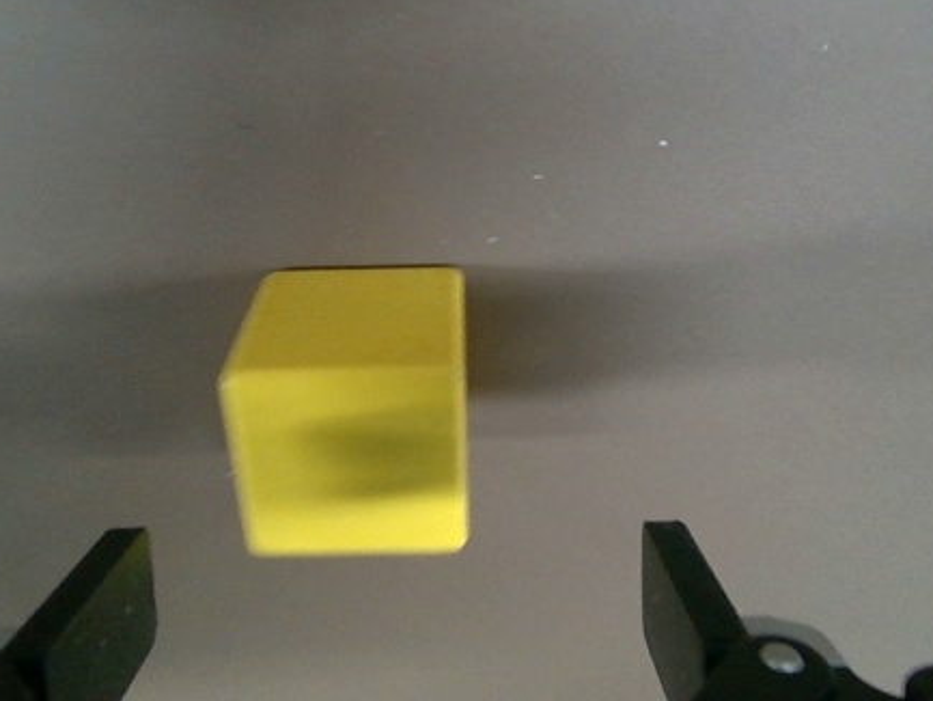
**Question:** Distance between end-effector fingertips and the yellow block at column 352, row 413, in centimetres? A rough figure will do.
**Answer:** 3

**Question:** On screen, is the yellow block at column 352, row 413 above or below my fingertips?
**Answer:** above

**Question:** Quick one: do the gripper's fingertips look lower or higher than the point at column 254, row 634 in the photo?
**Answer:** higher

